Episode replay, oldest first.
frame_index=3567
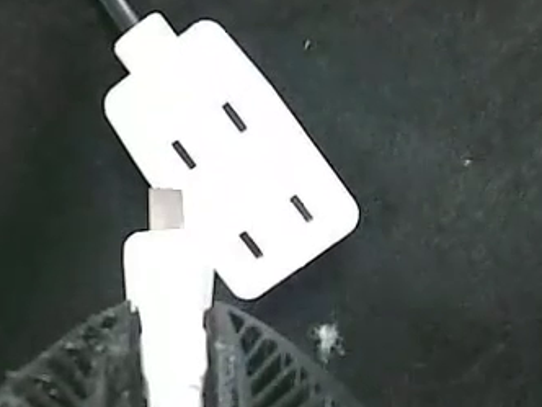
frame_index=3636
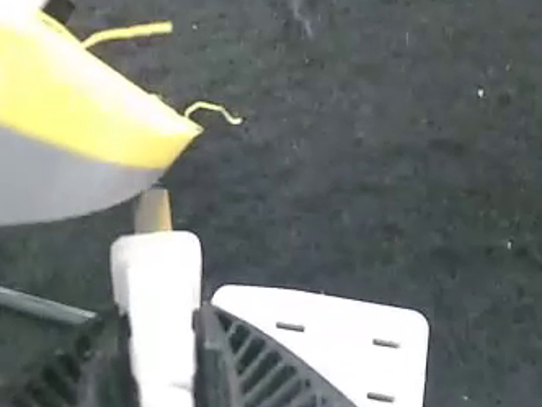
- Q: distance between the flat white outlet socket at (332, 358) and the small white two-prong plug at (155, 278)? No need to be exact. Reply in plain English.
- It comes to 6 centimeters.
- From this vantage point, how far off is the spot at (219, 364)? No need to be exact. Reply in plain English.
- I'd estimate 11 centimeters.
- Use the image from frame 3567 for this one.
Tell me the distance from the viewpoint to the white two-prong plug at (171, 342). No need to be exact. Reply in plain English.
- 12 centimeters, roughly.
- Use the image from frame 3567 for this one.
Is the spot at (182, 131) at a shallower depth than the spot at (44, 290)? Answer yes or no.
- Yes.
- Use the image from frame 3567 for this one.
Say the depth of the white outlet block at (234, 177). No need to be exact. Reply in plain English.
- It's 14 centimeters away.
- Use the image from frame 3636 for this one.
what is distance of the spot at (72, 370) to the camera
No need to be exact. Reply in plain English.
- The depth is 11 centimeters.
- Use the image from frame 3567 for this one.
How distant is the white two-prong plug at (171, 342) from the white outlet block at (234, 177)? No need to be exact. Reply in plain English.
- approx 4 centimeters
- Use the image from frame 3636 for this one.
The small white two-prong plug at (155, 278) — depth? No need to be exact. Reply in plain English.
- It's about 12 centimeters away.
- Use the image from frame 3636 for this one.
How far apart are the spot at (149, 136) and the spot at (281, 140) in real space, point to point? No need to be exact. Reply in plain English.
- Roughly 10 centimeters.
